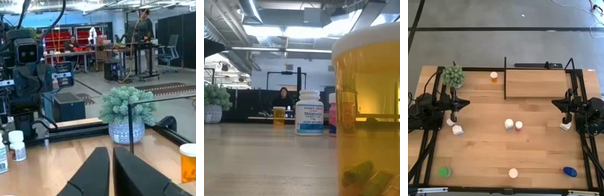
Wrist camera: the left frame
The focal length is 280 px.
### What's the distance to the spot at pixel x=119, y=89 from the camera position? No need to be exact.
71 cm

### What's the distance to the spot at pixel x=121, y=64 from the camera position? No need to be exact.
547 cm

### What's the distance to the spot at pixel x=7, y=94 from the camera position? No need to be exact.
68 cm

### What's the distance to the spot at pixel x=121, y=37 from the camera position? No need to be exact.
553 cm

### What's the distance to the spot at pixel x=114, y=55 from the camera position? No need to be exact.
549 cm

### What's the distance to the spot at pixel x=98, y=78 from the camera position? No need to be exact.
552 cm

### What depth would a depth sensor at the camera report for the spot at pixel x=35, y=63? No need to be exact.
62 cm

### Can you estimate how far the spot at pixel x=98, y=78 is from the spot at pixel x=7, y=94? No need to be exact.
486 cm

